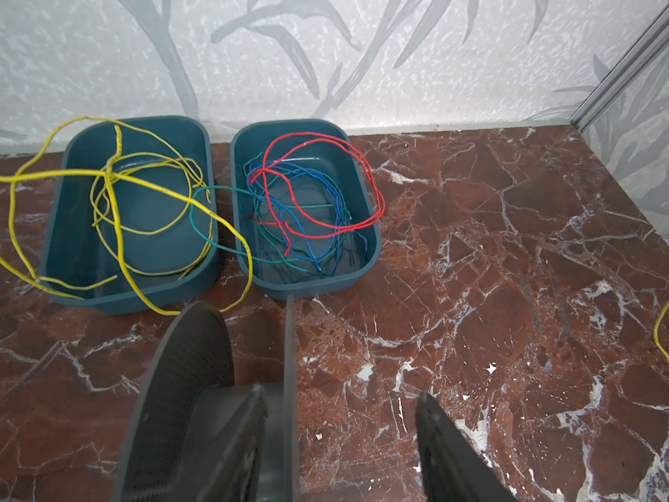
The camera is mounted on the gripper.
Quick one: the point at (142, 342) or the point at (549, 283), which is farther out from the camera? point at (549, 283)
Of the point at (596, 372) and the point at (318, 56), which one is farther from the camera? point at (318, 56)
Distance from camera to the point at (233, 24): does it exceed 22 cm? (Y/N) Y
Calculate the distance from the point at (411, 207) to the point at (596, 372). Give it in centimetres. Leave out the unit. 31.2
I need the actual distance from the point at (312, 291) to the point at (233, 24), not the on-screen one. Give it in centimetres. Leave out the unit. 34.8
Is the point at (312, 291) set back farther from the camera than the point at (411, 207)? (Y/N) N
